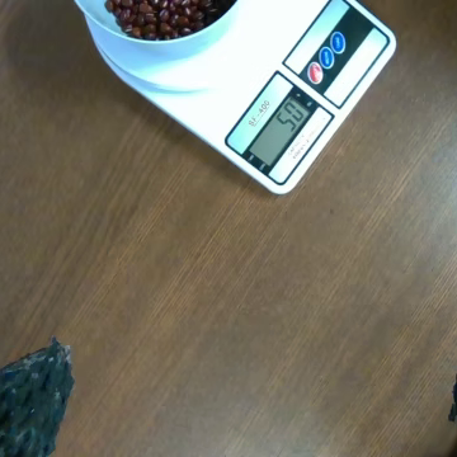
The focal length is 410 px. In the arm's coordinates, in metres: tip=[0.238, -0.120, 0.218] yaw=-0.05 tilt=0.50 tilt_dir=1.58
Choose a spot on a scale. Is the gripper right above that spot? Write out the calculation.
Scale: pixel (264, 93)
Spot straight below the gripper: (278, 285)
Gap right in the picture ≈ -0.011 m
Gap up in the picture ≈ 0.145 m
Picture right, in the arm's axes = (cos(yaw), sin(yaw)) = (cos(-0.05), sin(-0.05)) = (0.999, -0.050)
Picture up, in the arm's axes = (-sin(yaw), cos(yaw)) = (0.050, 0.999)
Move = gap right · picture right + gap up · picture up = -0.011 · (0.999, -0.050) + 0.145 · (0.050, 0.999) = (-0.004, 0.145) m
Goal = tip + move = (0.238, -0.120) + (-0.004, 0.145) = (0.234, 0.025) m
Length of the move = √((-0.004)² + 0.145²) = 0.145 m
Lined up (within 0.02 m)? 0.145 ≥ 0.02, so no
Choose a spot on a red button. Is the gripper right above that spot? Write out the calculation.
Red button: pixel (315, 70)
Spot straight below the gripper: (278, 285)
Gap right in the picture ≈ 0.027 m
Gap up in the picture ≈ 0.164 m
Picture right, in the arm's axes = (cos(yaw), sin(yaw)) = (cos(-0.05), sin(-0.05)) = (0.999, -0.050)
Picture up, in the arm's axes = (-sin(yaw), cos(yaw)) = (0.050, 0.999)
Move = gap right · picture right + gap up · picture up = 0.027 · (0.999, -0.050) + 0.164 · (0.050, 0.999) = (0.035, 0.162) m
Goal = tip + move = (0.238, -0.120) + (0.035, 0.162) = (0.273, 0.042) m
Length of the move = √(0.035² + 0.162²) = 0.166 m
Lined up (within 0.02 m)? 0.166 ≥ 0.02, so no
